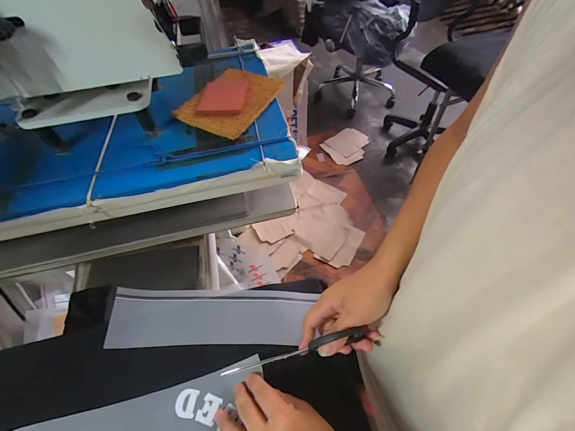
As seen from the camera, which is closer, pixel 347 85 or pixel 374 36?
pixel 374 36

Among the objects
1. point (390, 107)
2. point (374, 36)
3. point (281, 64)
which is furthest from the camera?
point (390, 107)

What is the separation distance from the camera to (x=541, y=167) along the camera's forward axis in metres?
0.163

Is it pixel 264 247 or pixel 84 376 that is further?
pixel 264 247

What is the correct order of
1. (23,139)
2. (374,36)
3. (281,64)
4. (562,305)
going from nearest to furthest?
(562,305)
(23,139)
(281,64)
(374,36)

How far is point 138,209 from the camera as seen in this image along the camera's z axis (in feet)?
1.468

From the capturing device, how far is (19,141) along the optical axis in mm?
510

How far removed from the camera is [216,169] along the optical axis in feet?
1.415

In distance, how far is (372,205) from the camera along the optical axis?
1.713 m

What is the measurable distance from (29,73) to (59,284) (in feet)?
2.932

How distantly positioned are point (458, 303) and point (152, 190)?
0.403 m

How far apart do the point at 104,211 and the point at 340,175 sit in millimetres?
1606

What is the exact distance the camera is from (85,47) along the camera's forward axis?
0.400 m

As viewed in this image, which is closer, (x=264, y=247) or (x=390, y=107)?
(x=264, y=247)

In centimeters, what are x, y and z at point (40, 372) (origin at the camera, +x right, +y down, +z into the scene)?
(-32.9, 21.0, 38.1)

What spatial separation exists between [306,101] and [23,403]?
1522mm

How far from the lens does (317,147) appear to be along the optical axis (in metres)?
2.086

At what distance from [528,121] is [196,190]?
0.395 meters

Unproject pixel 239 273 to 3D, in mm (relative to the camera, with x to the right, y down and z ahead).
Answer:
(-169, 201, 999)

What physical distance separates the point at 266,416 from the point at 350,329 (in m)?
0.124

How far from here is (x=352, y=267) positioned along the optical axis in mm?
1465

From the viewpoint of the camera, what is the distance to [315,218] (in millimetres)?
1644

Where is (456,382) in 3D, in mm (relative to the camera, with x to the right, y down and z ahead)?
(145, 144, 246)
